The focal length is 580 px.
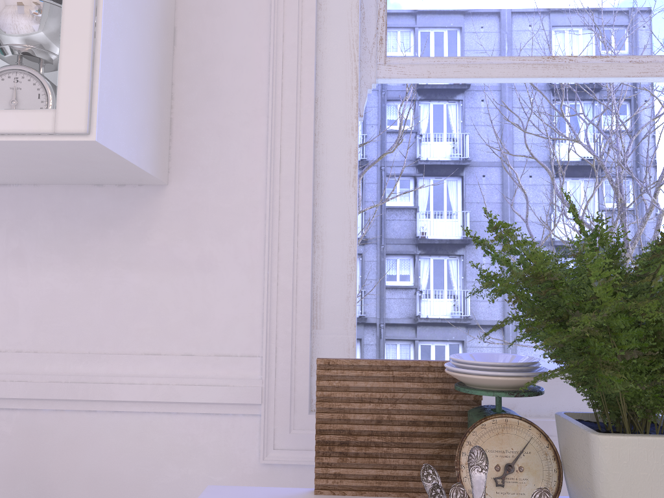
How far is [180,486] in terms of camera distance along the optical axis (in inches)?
52.4

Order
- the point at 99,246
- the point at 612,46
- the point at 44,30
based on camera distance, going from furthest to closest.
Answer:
the point at 612,46, the point at 99,246, the point at 44,30

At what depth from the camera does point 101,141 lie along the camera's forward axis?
1.04 metres

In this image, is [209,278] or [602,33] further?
[602,33]

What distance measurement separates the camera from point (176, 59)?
1.43 meters

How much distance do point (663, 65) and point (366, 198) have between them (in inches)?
130

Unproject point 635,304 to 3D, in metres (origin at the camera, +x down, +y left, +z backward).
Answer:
(0.07, -0.39, -0.73)

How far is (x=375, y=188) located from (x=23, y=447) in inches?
146

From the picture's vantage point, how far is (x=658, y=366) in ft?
2.41

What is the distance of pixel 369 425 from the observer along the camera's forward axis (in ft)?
3.34

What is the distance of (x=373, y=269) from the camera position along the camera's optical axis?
4696 mm

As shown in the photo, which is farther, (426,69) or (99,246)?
(426,69)

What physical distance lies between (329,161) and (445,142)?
3.54 meters

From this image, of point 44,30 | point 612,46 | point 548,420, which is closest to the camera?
point 44,30

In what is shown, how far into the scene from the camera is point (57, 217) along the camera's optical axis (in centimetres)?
141

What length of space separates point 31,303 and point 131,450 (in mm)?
431

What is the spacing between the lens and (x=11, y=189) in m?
1.42

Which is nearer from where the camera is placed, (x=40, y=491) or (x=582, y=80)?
(x=40, y=491)

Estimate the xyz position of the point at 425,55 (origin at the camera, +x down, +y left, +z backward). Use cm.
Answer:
(-52, -25, -155)

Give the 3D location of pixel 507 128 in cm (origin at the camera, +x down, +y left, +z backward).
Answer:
(-100, -145, -475)

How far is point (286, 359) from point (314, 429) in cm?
17

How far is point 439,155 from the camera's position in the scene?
4757 millimetres

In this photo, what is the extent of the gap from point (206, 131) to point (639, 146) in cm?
435
